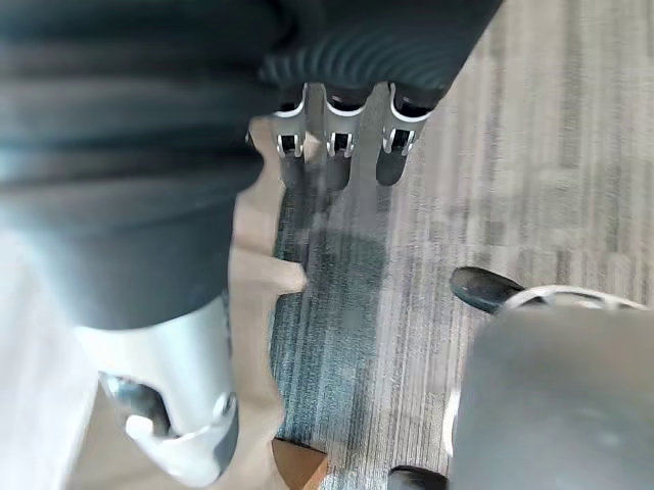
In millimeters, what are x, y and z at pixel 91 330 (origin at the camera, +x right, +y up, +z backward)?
(-44, -14, -60)

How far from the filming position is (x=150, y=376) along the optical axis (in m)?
0.062

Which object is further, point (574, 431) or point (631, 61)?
point (631, 61)

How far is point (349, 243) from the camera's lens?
0.633 metres

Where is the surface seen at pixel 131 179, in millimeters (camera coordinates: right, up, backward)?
(-30, 12, -49)

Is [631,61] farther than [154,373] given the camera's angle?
Yes

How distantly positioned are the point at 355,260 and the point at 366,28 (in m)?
0.573

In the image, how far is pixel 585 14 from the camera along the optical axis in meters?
0.531

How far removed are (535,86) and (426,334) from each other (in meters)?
0.482

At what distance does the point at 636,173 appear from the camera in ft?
1.551

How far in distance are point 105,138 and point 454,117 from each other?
2.176 feet

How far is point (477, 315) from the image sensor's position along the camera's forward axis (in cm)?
53.0

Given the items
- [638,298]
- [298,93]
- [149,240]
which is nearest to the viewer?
[149,240]

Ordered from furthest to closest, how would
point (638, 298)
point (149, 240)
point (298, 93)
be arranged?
1. point (638, 298)
2. point (298, 93)
3. point (149, 240)

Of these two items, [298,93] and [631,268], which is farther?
[631,268]

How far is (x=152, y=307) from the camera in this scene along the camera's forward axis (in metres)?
0.060

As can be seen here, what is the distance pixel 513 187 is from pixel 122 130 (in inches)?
24.41

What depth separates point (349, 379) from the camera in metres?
0.596

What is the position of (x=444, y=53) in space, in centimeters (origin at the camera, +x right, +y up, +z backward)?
(2.8, 4.6, -7.0)

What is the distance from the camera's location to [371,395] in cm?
57.8

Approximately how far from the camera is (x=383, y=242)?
1.995ft

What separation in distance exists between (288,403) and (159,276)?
650 mm
